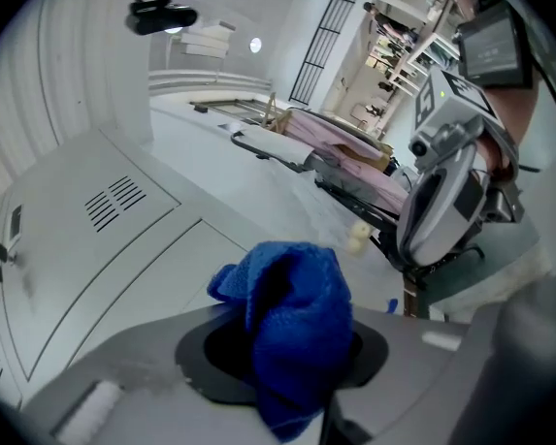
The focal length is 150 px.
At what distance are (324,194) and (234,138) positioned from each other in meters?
0.557

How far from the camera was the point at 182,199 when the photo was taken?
5.46 inches

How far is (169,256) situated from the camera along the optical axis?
10.3 centimetres

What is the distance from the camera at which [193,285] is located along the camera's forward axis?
0.320 feet

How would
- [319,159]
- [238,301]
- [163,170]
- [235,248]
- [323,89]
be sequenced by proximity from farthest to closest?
[323,89] → [319,159] → [163,170] → [235,248] → [238,301]

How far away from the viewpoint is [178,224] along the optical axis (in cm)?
12.1

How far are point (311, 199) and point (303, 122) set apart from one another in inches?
16.94

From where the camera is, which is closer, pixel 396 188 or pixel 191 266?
pixel 191 266

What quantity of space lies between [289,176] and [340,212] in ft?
0.843

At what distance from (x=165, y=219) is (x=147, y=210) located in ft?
0.078

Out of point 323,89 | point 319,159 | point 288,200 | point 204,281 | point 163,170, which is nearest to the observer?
point 204,281

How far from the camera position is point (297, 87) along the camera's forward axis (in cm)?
265.8

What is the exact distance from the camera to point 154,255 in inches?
3.86

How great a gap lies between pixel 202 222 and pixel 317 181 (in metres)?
0.523

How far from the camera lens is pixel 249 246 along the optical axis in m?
0.133

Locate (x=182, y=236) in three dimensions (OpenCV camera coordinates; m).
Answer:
(-0.085, 0.012, 0.117)

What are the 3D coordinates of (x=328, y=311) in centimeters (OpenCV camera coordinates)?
(2.1, 3.6, 5.3)

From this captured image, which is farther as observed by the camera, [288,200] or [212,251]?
[288,200]

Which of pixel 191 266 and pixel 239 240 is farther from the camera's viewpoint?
pixel 239 240

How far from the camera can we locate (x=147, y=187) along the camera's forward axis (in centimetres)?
13.0

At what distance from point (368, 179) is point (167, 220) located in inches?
32.29

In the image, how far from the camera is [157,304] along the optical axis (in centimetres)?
7.9

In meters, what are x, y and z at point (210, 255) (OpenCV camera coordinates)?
(-0.058, 0.028, 0.116)
